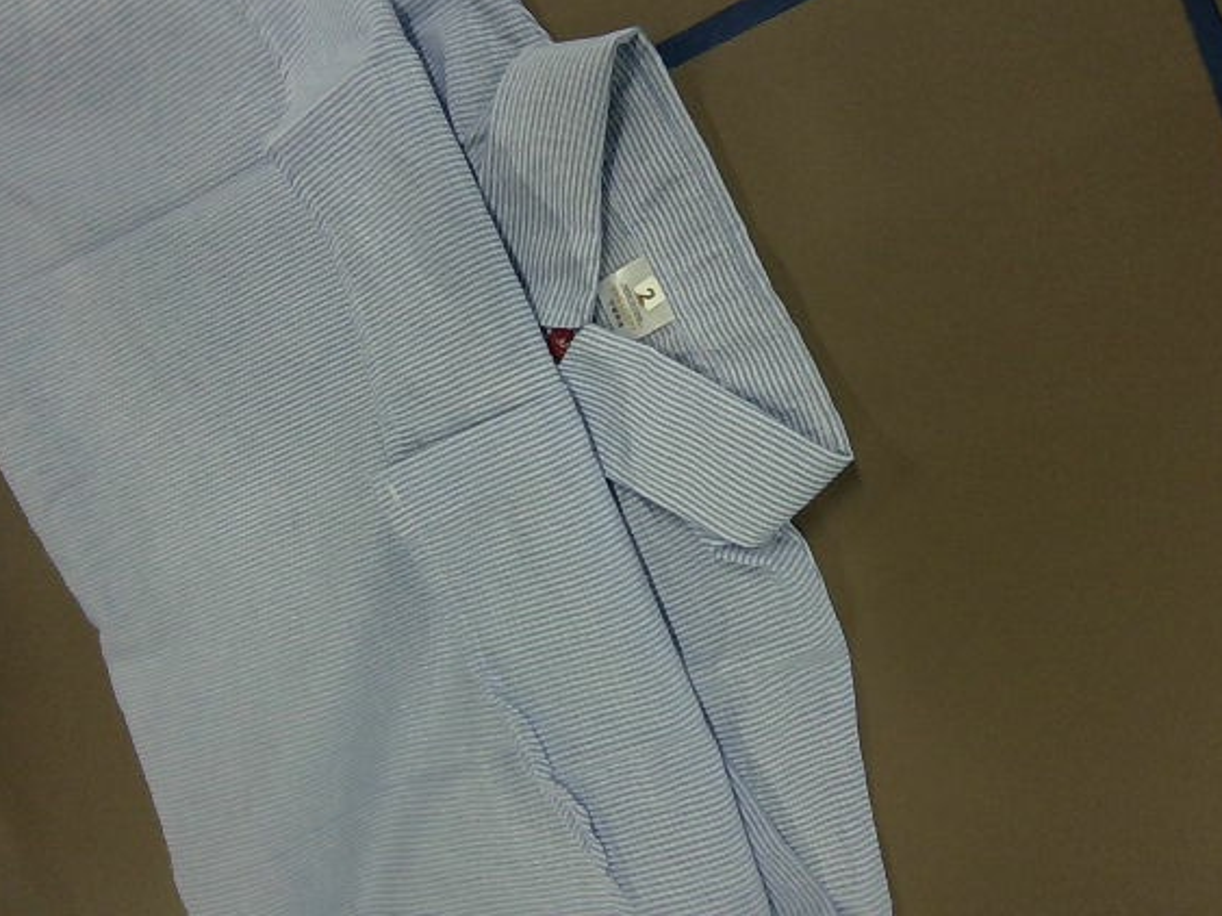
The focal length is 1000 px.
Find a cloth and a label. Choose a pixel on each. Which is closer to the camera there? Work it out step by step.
Cloth: pixel (463, 617), depth ~ 37.2 cm
Label: pixel (632, 298), depth ~ 33.6 cm
Comparison: 33.6 < 37.2
Answer: label
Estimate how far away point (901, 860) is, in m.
0.349
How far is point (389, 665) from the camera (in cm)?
39.7
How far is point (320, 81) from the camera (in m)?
0.351
